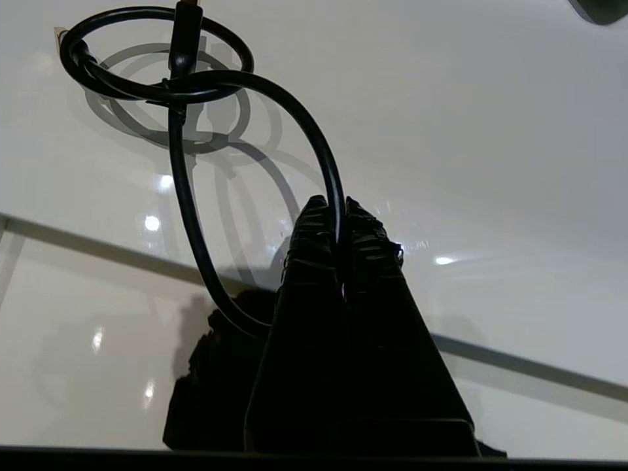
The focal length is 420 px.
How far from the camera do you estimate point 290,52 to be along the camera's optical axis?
0.185 m

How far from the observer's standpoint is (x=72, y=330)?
0.909 feet

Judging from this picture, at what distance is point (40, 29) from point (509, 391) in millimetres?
348

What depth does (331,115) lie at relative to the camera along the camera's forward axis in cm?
18.2

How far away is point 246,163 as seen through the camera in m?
0.174

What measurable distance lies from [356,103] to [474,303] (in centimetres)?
10.0

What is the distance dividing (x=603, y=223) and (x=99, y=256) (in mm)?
293

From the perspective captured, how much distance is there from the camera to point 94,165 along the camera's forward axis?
6.54 inches

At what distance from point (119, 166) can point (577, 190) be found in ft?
0.653

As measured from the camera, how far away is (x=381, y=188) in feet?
0.591

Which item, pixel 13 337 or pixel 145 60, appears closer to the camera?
pixel 145 60

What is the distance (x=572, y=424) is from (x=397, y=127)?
263mm

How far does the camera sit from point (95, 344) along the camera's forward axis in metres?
0.277

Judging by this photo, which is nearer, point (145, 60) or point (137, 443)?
point (145, 60)

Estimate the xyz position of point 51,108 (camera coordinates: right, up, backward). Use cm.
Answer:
(-10.9, 5.3, -16.8)

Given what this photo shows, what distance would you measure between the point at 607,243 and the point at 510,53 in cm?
9.6

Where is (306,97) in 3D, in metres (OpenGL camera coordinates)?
(-0.004, 0.060, -0.182)

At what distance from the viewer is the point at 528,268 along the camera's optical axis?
0.600 feet

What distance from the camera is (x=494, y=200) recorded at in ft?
0.611

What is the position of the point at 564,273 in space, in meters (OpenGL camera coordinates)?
(0.108, -0.016, -0.185)

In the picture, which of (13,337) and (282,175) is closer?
(282,175)
